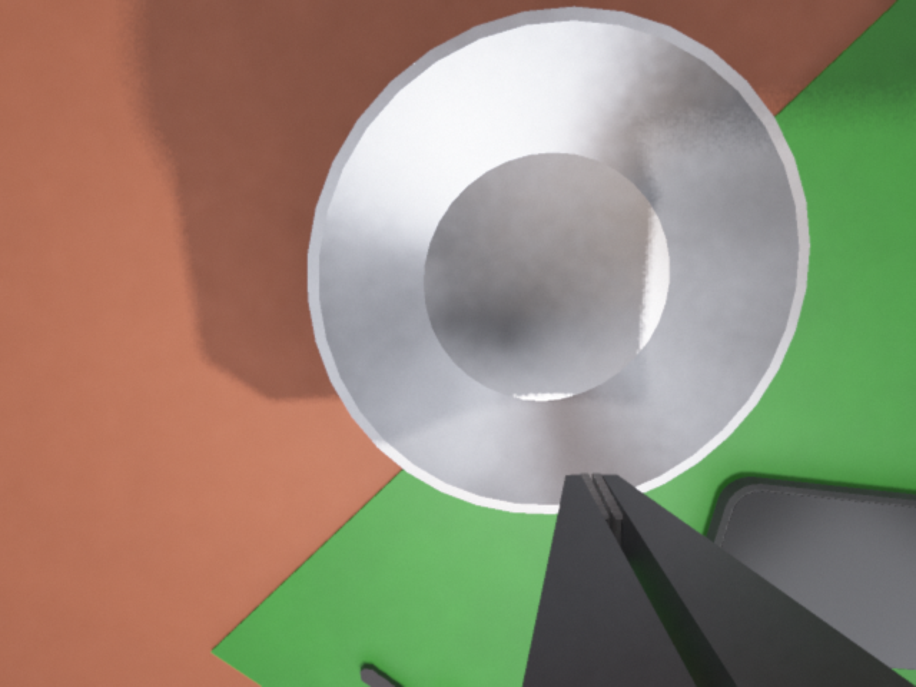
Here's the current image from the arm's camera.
Question: Which direction and how far sideways to align the fingertips with the phone seen at x=830, y=556?
Answer: Right by 0.108 meters.

Question: Question for the scene: gripper goes 0.1 meters ahead in its facing direction — is the plate seen at x=557, y=258 still beyond it? Yes or no?
Answer: No.

Question: What is the projected distance from the fingertips to the phone seen at x=830, y=556 along the approach direction?
Answer: Roughly 0.054 meters.

Question: Are you pointing at the surface at x=487, y=387 closely enough that the miss is under 0.04 meters? Yes or no?
Answer: Yes.

Question: Tell me whether the jaws would still fall short of the surface at x=487, y=387 once pushed 0.038 meters along their axis. Yes or no?
Answer: Yes.

Question: Tell the distance of the fingers tips to the surface at x=810, y=307.
Answer: Roughly 0.113 meters.

Question: Does the direction the gripper faces take it within 0.03 meters of the plate seen at x=557, y=258? Yes or no?
Answer: No.

